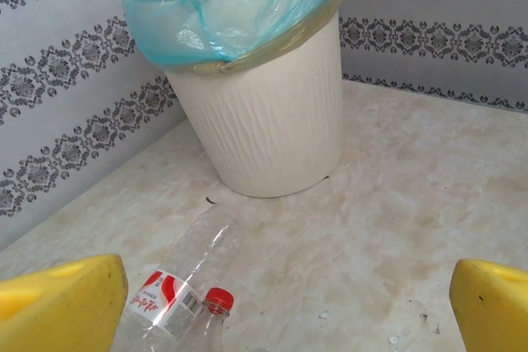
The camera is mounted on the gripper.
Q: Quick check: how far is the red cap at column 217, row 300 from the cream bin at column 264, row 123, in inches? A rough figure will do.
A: 8 inches
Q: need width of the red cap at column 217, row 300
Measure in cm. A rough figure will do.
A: 3 centimeters
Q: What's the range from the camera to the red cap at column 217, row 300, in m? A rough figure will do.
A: 0.37 meters
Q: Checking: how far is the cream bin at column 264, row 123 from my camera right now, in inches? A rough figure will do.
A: 17 inches
